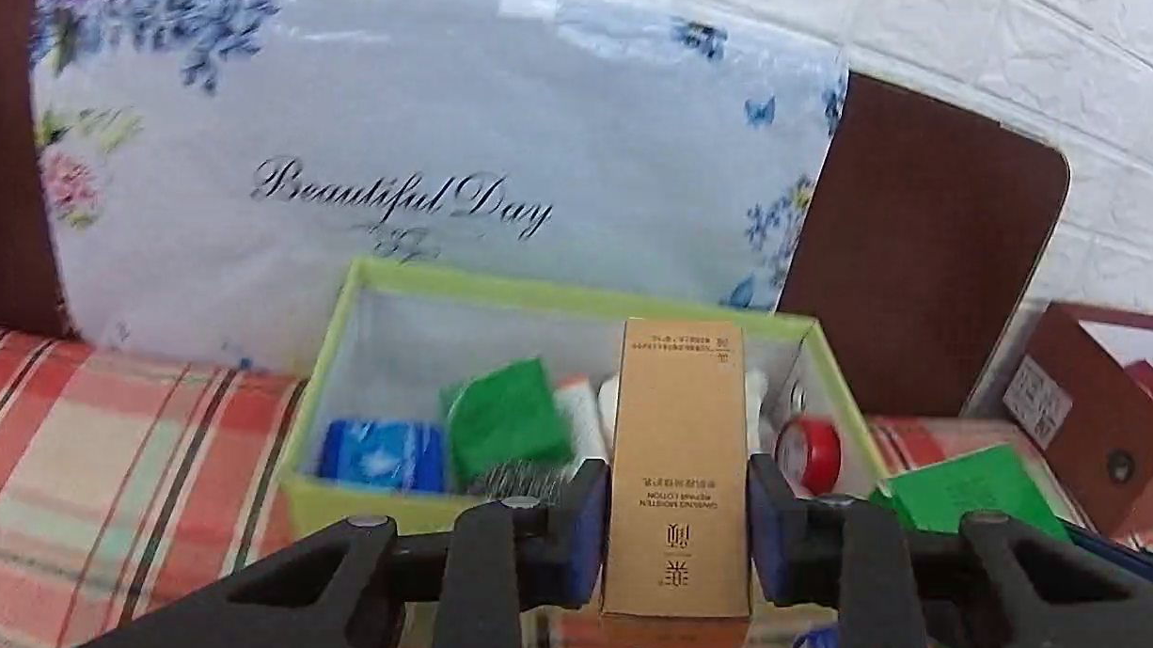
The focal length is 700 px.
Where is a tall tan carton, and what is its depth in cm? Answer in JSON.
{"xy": [678, 418], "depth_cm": 14.9}
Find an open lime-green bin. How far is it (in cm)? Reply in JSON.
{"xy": [387, 276], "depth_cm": 36.4}
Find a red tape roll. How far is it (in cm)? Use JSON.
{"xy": [809, 446], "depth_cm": 36.9}
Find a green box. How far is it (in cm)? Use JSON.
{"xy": [509, 418], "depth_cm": 33.8}
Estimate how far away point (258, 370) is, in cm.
39.3
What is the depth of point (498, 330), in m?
0.392
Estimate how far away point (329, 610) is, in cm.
6.7
